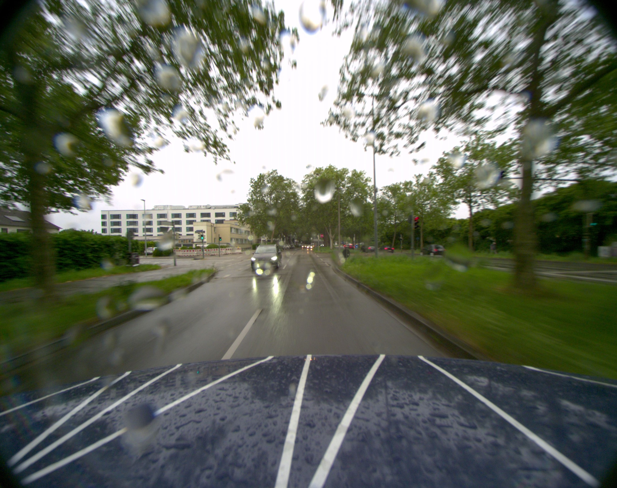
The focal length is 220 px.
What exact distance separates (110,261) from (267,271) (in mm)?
11578

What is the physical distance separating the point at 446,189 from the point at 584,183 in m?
12.3

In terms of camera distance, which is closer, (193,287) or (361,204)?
(193,287)

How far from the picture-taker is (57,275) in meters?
11.7

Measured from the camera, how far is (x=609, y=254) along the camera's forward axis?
17061 millimetres

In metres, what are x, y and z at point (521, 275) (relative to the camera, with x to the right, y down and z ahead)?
(4.73, 0.64, 4.84)

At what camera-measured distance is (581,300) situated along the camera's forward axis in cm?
537

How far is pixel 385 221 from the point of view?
1731 inches

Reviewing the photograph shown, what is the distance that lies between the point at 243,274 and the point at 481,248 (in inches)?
1297

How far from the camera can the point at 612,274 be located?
12441 mm

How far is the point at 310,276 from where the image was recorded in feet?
40.4

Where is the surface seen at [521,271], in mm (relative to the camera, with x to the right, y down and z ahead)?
(4741, 567, 4860)

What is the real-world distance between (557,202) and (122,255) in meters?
37.2

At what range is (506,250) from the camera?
26.8 m

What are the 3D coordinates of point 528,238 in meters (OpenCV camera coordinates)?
(4.83, -0.17, 4.79)

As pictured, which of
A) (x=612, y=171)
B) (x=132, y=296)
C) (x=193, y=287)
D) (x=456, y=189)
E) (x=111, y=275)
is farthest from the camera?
(x=456, y=189)

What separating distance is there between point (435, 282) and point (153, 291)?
9.61 metres

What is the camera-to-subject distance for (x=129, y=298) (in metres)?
6.43

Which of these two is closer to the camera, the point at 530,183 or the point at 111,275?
the point at 530,183

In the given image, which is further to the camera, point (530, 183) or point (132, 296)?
point (132, 296)

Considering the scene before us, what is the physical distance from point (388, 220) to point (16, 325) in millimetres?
46672

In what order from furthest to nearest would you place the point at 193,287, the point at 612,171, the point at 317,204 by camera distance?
the point at 317,204
the point at 612,171
the point at 193,287

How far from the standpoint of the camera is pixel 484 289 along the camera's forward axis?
6.83 meters
